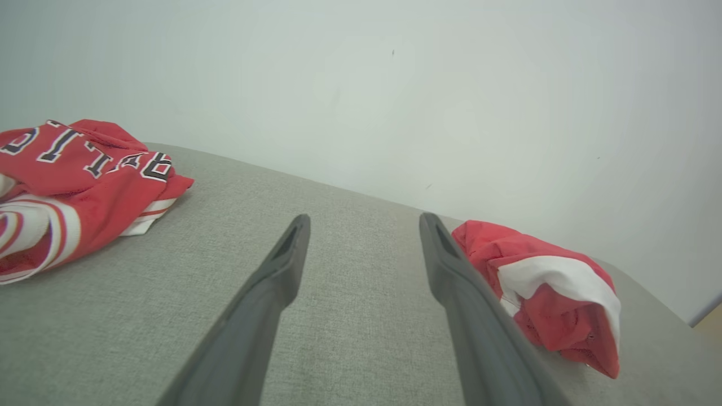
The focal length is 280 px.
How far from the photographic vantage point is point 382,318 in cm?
25.1

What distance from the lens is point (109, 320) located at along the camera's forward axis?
184 millimetres

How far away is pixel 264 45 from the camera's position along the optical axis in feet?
1.733

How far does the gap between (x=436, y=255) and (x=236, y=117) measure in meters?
0.617

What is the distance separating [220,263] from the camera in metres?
0.251

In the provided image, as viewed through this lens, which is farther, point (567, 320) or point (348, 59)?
point (348, 59)

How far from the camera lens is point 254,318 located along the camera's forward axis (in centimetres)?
6.8

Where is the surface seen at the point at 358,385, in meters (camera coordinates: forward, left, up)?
(0.200, 0.002, -0.127)

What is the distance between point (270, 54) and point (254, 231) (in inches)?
16.31

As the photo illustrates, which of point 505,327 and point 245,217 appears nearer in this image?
point 505,327

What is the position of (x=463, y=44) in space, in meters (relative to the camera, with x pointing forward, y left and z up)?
(0.542, -0.206, 0.342)

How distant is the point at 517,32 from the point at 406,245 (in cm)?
50.9

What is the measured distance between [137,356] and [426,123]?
0.600m

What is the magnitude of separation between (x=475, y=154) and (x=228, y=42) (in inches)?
22.66

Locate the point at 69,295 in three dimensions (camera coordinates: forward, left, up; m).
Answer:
(0.188, 0.214, -0.060)

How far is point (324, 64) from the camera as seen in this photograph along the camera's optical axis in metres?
0.547

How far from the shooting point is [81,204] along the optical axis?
21.0 cm

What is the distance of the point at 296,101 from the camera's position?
1.886 ft

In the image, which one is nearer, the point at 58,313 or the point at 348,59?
the point at 58,313

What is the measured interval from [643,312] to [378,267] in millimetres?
465

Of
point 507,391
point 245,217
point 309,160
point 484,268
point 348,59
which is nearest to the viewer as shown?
point 507,391

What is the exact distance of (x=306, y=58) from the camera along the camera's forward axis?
541mm

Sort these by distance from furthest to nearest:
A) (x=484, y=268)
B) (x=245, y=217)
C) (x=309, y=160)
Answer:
1. (x=309, y=160)
2. (x=245, y=217)
3. (x=484, y=268)
